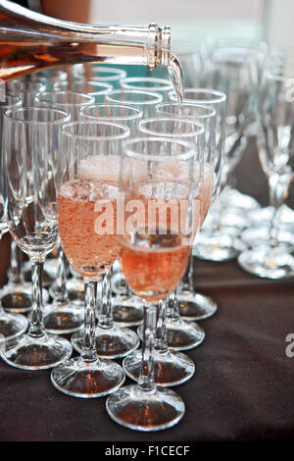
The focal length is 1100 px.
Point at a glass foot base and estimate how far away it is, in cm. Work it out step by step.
Position in the image: (145, 408)
Opposite edges: (106, 406), (184, 411)
Span in pixels = sqrt((184 - 106)^2 + (411 - 406)^2) = 78 px
Physical span ≈ 5.5 cm
Distance = focal length * physical span / span in pixels = 1100 * 5.5 / 78 = 77.6 cm
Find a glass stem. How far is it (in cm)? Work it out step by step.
Position in the image: (148, 350)
Opposite edges: (146, 391), (150, 304)
Span in pixels = sqrt((150 - 146)^2 + (391 - 304)^2) = 87 px
Physical span ≈ 6.2 cm
Distance = focal length * physical span / span in pixels = 1100 * 6.2 / 87 = 78.4 cm
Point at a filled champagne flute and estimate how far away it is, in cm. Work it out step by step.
Position in the image: (153, 259)
Opposite edges: (143, 430), (161, 137)
Span in pixels = sqrt((161 - 143)^2 + (430 - 137)^2) = 294 px
Physical span ≈ 19.4 cm
Distance = focal length * physical span / span in pixels = 1100 * 19.4 / 294 = 72.6 cm
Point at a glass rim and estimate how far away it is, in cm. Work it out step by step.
Position in the image: (159, 157)
Opposite edges: (122, 147), (194, 150)
Span in pixels = sqrt((194 - 122)^2 + (150 - 147)^2) = 72 px
Physical span ≈ 4.7 cm
Distance = focal length * physical span / span in pixels = 1100 * 4.7 / 72 = 71.8 cm
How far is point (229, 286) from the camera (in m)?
0.996
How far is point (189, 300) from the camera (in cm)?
98.1
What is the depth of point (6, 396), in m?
0.781
